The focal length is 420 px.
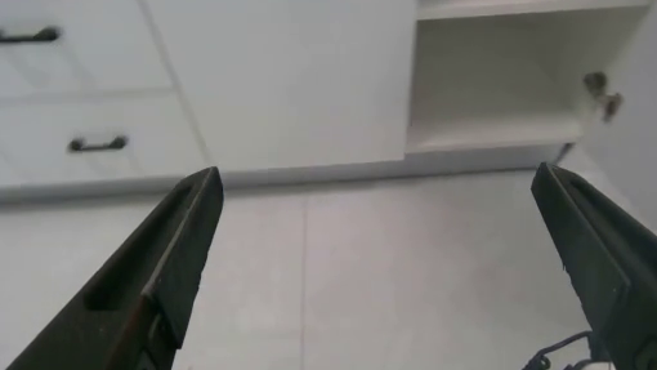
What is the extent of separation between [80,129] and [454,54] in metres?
0.839

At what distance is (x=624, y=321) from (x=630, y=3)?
2.485 ft

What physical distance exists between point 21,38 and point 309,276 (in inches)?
23.37

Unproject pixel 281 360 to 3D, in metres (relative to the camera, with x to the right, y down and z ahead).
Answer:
(-0.082, 0.303, 0.718)

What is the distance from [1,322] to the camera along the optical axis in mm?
792

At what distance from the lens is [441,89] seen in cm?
96.6

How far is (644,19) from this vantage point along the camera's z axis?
65.4 cm

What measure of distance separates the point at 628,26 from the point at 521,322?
1.787 feet

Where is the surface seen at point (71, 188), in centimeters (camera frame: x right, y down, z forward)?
(-57.1, 0.9, 95.1)

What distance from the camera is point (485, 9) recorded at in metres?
0.644

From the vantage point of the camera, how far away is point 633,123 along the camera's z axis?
70.1 centimetres

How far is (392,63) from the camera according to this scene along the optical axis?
69.7cm

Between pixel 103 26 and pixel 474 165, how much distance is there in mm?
754

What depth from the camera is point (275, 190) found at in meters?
0.964

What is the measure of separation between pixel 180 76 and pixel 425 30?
26.87 inches

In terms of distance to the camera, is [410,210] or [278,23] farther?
[410,210]

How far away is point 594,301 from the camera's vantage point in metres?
0.093

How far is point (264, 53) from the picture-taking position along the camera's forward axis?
67.1 centimetres

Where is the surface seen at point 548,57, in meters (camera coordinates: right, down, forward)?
(0.492, -0.286, 0.923)

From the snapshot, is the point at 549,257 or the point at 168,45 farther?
the point at 549,257
